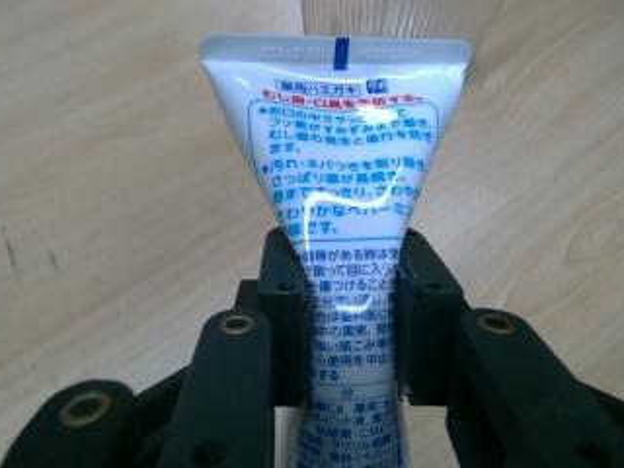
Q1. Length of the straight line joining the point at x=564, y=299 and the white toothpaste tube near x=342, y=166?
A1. 194 millimetres

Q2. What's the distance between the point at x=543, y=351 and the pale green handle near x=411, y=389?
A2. Not in the image

